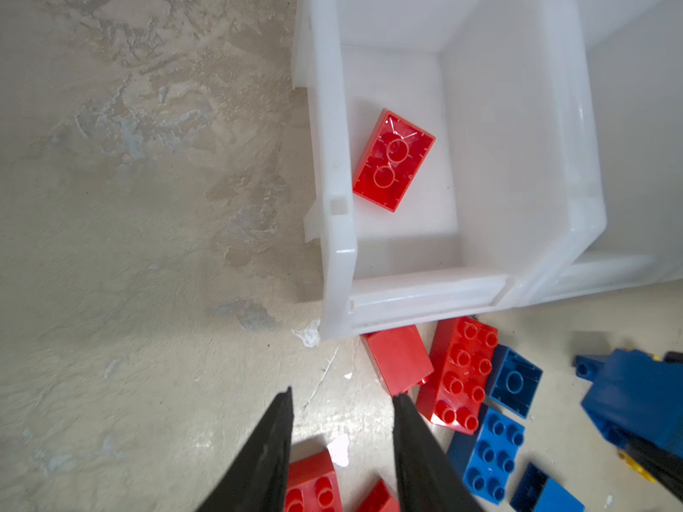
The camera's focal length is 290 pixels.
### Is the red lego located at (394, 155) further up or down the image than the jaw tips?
In the image, the red lego located at (394, 155) appears further up.

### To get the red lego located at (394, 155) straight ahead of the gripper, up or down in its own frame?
The gripper should go up.

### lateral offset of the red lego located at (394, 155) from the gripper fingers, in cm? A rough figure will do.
Should be 3cm right.

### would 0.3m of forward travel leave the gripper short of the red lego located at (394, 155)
no

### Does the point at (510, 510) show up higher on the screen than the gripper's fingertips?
No.

